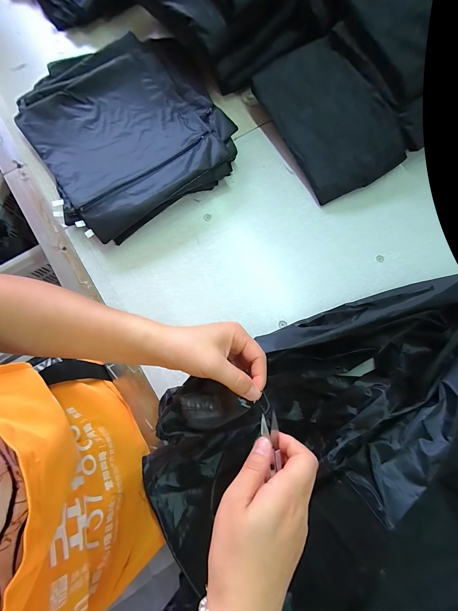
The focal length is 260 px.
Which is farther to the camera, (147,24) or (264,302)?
(147,24)

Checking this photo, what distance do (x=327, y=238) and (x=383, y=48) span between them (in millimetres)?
366

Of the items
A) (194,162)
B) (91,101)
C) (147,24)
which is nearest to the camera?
(194,162)

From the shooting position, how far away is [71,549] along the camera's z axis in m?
0.202

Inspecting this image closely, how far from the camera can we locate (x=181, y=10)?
474 mm

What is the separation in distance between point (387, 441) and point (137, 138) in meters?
0.667

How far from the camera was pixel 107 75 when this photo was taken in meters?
0.517

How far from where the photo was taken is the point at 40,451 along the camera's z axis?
16.3cm

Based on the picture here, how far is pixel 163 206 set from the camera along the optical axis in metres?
0.475

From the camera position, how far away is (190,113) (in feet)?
1.683

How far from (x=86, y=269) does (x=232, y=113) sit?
1.400 ft

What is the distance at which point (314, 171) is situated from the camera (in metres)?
0.502

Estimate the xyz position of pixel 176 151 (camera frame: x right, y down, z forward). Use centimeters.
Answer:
(-9.9, -28.8, 48.4)

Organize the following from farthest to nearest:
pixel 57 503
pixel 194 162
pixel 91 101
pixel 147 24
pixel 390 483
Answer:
pixel 147 24 > pixel 91 101 > pixel 194 162 > pixel 390 483 > pixel 57 503

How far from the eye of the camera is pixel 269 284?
458mm

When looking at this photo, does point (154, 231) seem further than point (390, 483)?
Yes

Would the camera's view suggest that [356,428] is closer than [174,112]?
Yes

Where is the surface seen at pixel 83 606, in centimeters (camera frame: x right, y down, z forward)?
(-11.4, 23.6, 20.2)

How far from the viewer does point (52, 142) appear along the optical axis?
49.0 centimetres

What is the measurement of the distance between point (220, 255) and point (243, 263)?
4.5cm

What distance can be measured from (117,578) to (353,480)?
31.2 centimetres

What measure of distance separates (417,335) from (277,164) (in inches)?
15.55

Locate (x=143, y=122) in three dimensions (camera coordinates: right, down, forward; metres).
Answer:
(-0.171, -0.367, 0.518)
